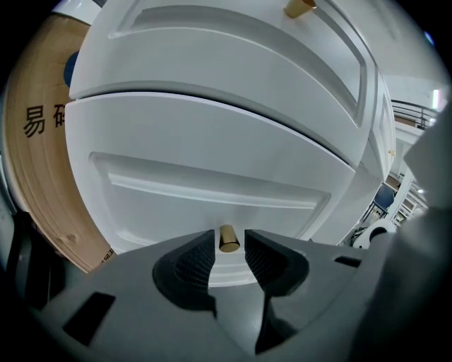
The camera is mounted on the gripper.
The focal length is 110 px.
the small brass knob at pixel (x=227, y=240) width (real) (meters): 0.020
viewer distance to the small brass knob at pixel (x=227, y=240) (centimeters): 10.8
